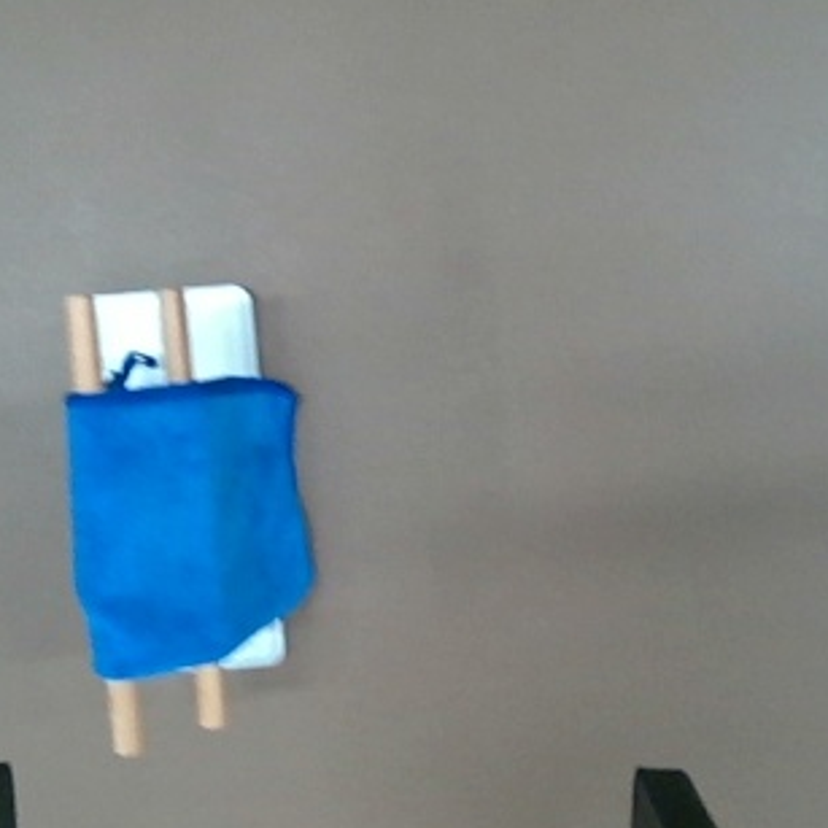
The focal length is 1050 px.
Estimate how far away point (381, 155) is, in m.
0.640
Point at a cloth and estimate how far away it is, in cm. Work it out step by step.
Location: (187, 516)
Endpoints: (173, 386), (204, 665)
Apparent size = √((204 - 173)² + (665 - 386)²) = 281 px
True size ≈ 14.9 cm
Depth = focal length · true size / apparent size = 1050 · 14.9 / 281 = 55.7 cm
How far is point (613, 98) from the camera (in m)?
0.639
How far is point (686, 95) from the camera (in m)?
0.640
